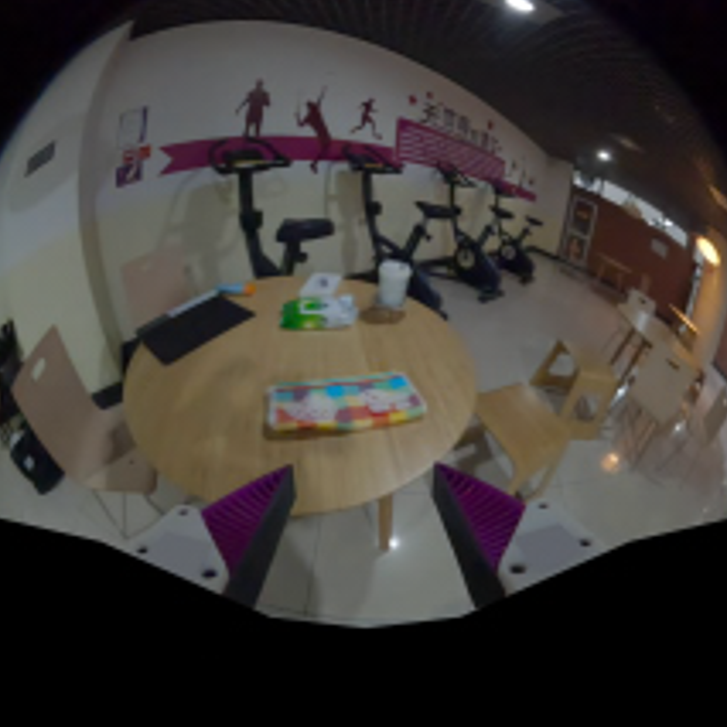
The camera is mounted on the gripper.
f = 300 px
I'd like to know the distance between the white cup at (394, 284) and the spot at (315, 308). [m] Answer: approximately 0.23 meters
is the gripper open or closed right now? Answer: The gripper is open.
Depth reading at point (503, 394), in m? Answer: approximately 1.18 meters
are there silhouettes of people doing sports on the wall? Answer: Yes, there are.
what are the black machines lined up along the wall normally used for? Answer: They're exercise bikes, used for indoor cycling workouts.
